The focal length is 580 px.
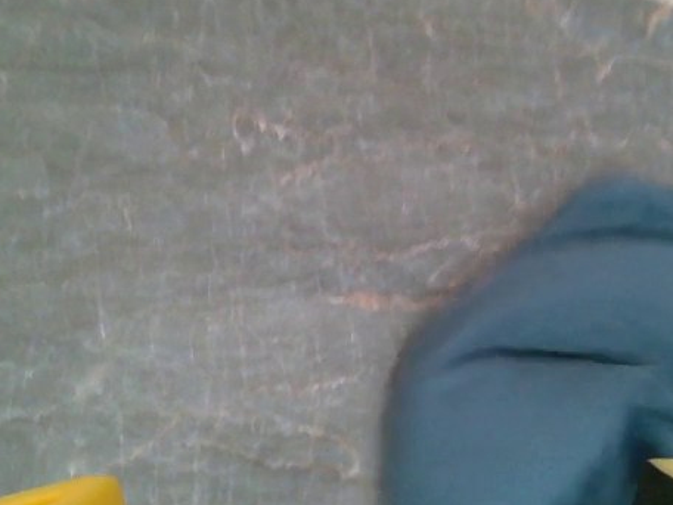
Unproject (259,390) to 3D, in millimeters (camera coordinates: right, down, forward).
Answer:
(-45, 80, 337)

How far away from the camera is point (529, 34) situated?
0.432 metres

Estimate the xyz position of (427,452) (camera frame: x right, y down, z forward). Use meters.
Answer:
(0.049, 0.109, 0.309)

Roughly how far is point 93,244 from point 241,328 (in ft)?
0.329

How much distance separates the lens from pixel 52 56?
0.383m

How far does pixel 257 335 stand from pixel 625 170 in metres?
0.284

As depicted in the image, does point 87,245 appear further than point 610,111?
No

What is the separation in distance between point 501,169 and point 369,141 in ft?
0.304

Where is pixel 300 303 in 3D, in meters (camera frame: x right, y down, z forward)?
(-0.022, 0.031, 0.355)

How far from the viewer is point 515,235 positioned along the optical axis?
0.384 m

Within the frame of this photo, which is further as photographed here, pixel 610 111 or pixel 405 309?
pixel 610 111

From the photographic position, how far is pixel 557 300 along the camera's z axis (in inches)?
13.19

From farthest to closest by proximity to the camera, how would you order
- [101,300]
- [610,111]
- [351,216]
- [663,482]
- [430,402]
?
[610,111]
[351,216]
[101,300]
[430,402]
[663,482]

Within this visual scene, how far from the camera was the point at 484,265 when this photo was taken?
375mm

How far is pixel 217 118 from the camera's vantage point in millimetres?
383

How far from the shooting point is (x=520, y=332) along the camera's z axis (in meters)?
0.329

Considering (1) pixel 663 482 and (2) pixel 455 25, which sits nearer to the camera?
(1) pixel 663 482

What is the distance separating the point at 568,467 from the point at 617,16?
0.349m

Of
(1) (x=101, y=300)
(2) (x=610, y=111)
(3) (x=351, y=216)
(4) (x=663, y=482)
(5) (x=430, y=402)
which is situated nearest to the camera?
(4) (x=663, y=482)

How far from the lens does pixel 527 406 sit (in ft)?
1.022

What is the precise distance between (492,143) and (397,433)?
0.681ft

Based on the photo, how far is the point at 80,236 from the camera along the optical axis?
0.352 meters

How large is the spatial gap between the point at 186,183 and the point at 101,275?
2.95 inches
